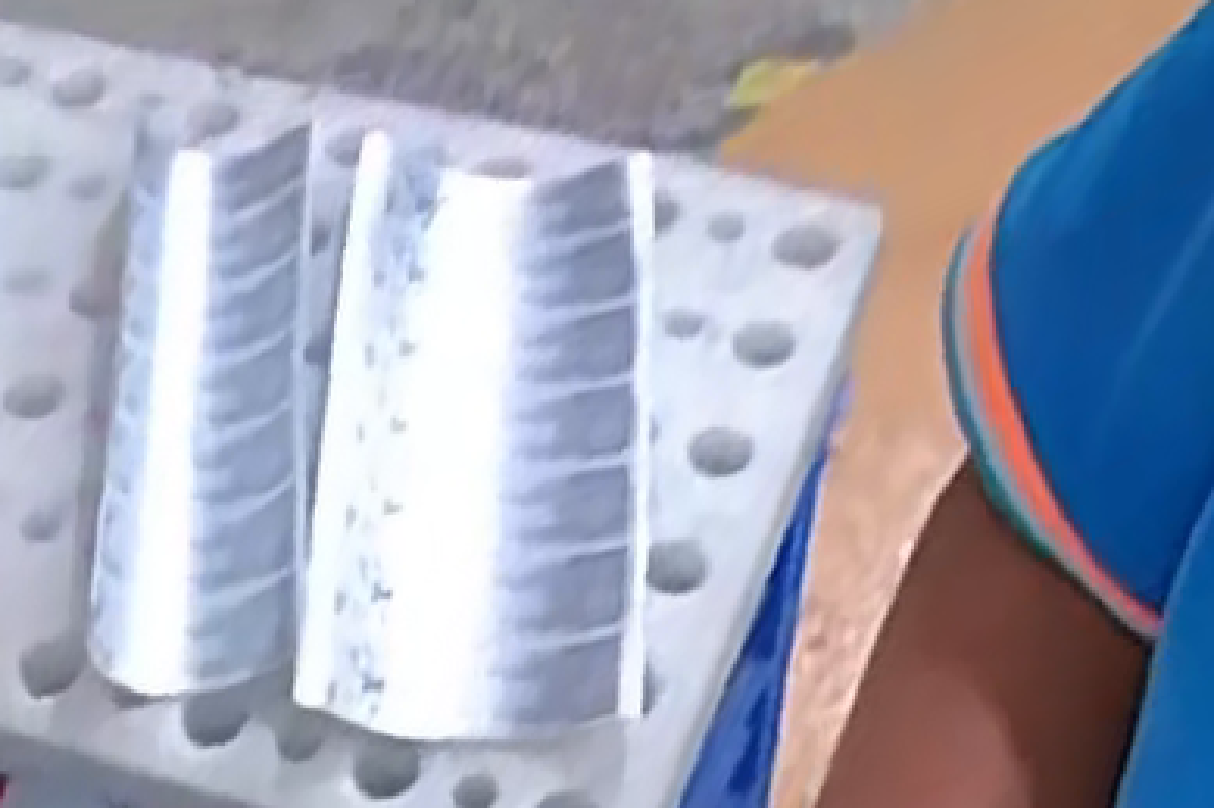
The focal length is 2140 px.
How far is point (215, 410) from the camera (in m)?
0.88
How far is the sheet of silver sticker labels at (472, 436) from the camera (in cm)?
87.5
